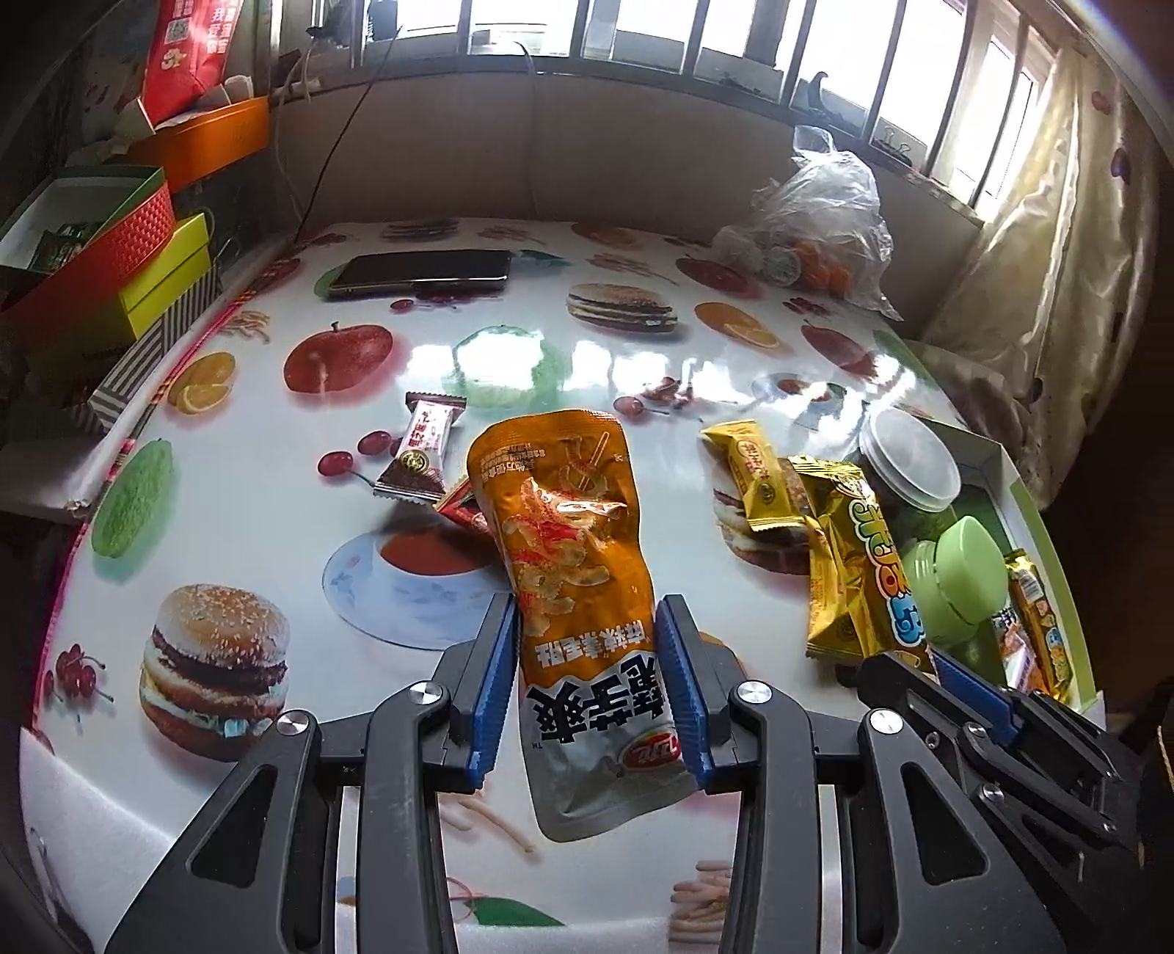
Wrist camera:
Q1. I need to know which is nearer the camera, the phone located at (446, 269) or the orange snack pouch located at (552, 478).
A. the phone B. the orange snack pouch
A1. B

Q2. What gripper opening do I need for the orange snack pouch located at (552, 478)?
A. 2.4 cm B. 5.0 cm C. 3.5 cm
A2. C

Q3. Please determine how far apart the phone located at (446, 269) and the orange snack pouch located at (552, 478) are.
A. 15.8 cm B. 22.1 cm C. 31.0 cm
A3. C

